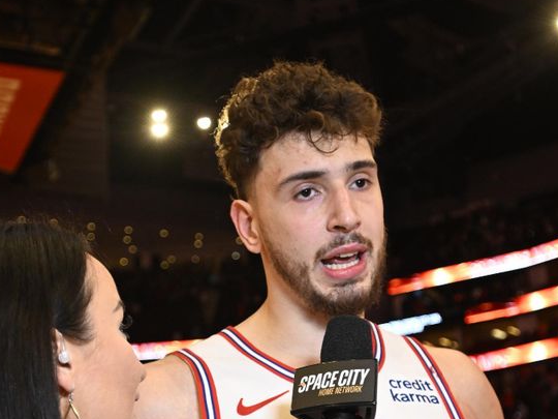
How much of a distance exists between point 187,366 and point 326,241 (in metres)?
0.47

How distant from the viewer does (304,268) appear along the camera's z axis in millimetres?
2631

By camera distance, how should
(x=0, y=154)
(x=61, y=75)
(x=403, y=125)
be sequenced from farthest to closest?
(x=403, y=125)
(x=0, y=154)
(x=61, y=75)

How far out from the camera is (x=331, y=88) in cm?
274

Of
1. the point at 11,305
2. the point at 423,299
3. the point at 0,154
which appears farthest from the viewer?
the point at 423,299

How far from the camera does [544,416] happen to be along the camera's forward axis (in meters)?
17.1

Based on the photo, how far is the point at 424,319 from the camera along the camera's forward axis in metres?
20.2

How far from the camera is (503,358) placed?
21089mm

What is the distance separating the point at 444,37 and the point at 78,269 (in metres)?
15.1

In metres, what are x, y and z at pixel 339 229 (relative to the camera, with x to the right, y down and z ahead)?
(0.15, 0.05, 2.58)

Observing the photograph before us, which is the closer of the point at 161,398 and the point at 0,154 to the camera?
the point at 161,398

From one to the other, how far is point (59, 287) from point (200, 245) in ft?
69.9

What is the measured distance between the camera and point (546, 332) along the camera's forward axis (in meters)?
20.9

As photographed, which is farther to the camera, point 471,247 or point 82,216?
point 471,247

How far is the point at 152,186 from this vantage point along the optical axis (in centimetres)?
2217

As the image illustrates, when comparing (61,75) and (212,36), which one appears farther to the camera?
(212,36)

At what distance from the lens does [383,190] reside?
696 inches

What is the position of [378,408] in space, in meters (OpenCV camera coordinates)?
(0.24, 0.49, 2.57)

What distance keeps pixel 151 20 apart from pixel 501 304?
29.1 ft

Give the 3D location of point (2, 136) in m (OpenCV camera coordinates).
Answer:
(-2.94, -0.78, 11.05)

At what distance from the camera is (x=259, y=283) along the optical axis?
1872cm

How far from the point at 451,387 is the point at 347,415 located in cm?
86

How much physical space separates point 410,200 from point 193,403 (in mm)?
19704
